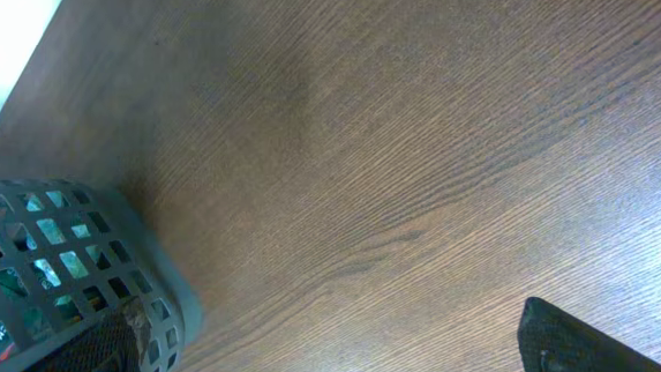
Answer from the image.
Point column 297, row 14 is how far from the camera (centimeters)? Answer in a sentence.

Its depth is about 30.6 centimeters.

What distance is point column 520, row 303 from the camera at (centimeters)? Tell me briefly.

Around 27.2 centimeters.

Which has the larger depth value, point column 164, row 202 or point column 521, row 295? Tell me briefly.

Point column 164, row 202.

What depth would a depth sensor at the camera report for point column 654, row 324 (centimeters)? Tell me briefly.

24.1 centimeters, roughly.

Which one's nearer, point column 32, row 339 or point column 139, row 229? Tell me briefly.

Looks like point column 32, row 339.

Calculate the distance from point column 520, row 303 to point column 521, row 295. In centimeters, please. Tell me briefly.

Close to 0.6 centimeters.

